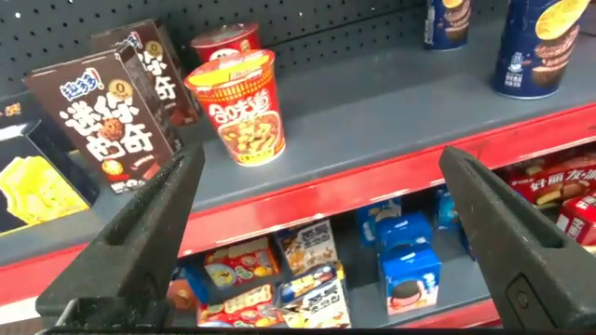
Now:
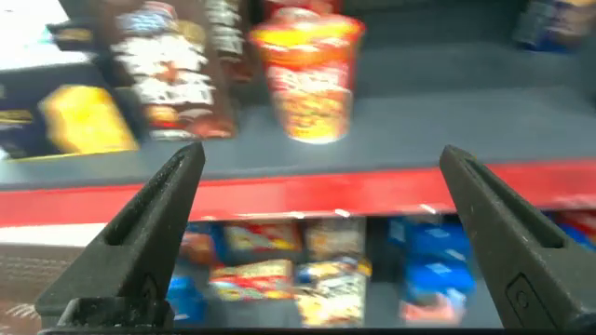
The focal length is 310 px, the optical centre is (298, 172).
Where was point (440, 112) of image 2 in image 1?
[366, 115]
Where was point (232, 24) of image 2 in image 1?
[161, 73]
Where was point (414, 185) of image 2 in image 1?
[354, 183]
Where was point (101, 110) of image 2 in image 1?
[52, 176]
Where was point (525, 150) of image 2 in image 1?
[440, 132]
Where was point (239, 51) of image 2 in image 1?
[173, 96]
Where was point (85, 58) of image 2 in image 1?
[22, 131]
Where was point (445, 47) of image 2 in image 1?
[364, 58]
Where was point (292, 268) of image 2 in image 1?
[274, 291]
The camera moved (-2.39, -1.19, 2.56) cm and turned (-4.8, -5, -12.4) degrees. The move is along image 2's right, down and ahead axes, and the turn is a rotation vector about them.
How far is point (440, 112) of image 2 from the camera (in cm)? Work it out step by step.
In image 1: (366, 115)
Lens distortion: small
With the camera's turn undone = (366, 115) rotated by (4.8, 5, 12.4) degrees = (410, 106)
Shift in x = 410 - 440 = -30 px
Pixels from centre = 410 - 298 = 112 px
Depth = (focal length · move right - pixels from centre · move ahead) / shift = (310 · (-2.39) - 112 · 2.56) / (-30) = (-740.9 - 286.72) / (-30) = -1027.62 / (-30) = 34.3 cm
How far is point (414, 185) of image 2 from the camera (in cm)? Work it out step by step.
In image 1: (354, 183)
Lens distortion: small
With the camera's turn undone = (354, 183) rotated by (4.8, 5, 12.4) degrees = (381, 172)
Shift in x = 381 - 414 = -33 px
Pixels from centre = 381 - 298 = 83 px
Depth = (focal length · move right - pixels from centre · move ahead) / shift = (310 · (-2.39) - 83 · 2.56) / (-33) = (-740.9 - 212.48) / (-33) = -953.38 / (-33) = 28.9 cm
